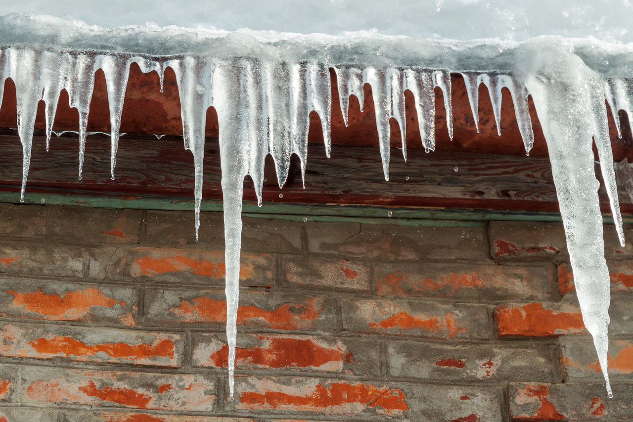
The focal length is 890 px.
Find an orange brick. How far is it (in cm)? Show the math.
Location: (246, 313)
Endpoints: (145, 306), (333, 313)
Size in pixels = √((333 - 145)² + (313 - 306)²) = 188 px
Actual size ≈ 24.8 cm
Distance from the camera = focal length × actual size / size in pixels = 890 × 24.8 / 188 = 117.4 cm
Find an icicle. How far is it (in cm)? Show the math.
Location: (576, 176)
Endpoints: (559, 47), (610, 394)
Size in pixels = √((610 - 559)² + (394 - 47)²) = 351 px
Actual size ≈ 40.2 cm
Distance from the camera = focal length × actual size / size in pixels = 890 × 40.2 / 351 = 101.9 cm
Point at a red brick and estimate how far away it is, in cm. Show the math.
Location: (119, 390)
Endpoints: (22, 384), (214, 394)
Size in pixels = √((214 - 22)² + (394 - 384)²) = 192 px
Actual size ≈ 24.4 cm
Distance from the camera = focal length × actual size / size in pixels = 890 × 24.4 / 192 = 113.1 cm
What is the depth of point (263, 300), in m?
1.175
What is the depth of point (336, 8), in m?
1.057
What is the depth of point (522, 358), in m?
1.172
